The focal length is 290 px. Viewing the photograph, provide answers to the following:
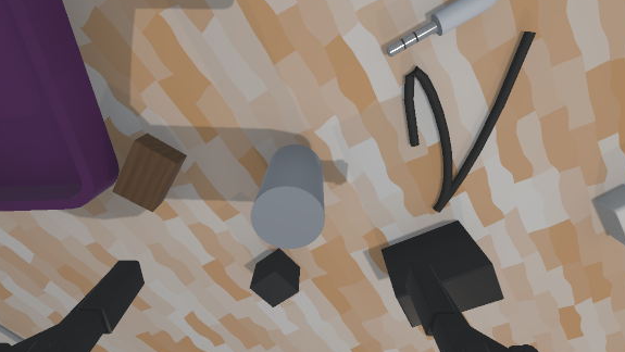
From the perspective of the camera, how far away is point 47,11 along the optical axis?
0.158 m

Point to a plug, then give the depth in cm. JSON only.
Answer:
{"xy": [452, 15], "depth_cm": 15.8}

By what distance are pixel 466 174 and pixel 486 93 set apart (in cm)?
5.5

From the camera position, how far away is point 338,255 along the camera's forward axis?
0.807 feet

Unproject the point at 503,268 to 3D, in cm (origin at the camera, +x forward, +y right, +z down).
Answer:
(25.0, 16.2, 7.9)

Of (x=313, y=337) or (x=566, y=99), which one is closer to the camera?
(x=566, y=99)

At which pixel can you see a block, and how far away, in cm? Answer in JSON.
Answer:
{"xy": [148, 172], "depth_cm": 19.7}

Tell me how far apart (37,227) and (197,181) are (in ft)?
0.478

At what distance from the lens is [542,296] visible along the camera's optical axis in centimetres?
26.3

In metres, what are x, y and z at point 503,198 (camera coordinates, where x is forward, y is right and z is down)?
(0.221, 0.144, 0.017)

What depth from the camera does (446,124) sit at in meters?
0.191

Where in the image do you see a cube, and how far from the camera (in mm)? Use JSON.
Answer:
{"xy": [275, 278], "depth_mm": 222}

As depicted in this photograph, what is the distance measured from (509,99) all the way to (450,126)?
0.127 ft

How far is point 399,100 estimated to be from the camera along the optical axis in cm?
19.0

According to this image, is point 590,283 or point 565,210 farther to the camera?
point 590,283

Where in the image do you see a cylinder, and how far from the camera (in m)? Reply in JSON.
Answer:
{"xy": [290, 199], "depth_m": 0.149}

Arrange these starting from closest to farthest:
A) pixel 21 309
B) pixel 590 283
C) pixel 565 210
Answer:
pixel 565 210 → pixel 590 283 → pixel 21 309

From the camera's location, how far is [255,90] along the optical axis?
18.8 cm

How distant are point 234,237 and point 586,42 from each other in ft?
0.890

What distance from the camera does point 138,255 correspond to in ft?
0.815

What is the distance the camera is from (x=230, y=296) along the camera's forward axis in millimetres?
267
